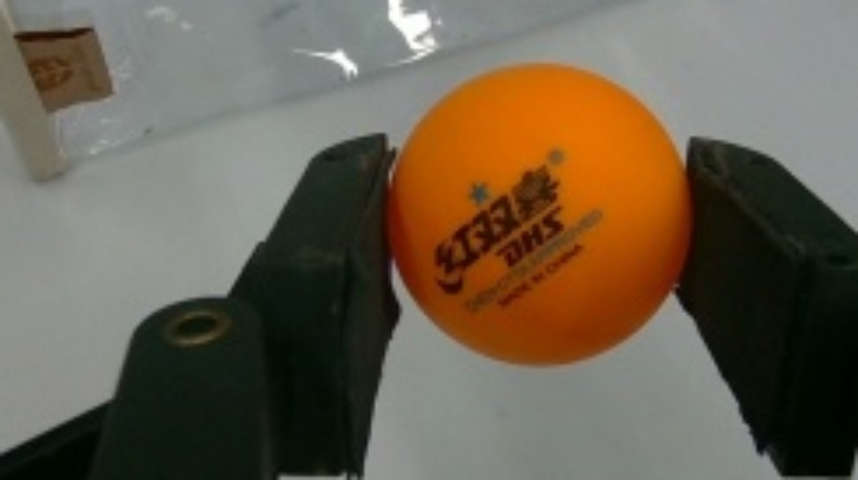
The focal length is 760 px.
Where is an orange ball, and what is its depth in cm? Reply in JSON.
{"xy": [541, 211], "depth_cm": 8.1}
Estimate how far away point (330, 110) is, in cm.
25.3
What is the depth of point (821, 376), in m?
0.072
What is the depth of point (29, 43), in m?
0.184
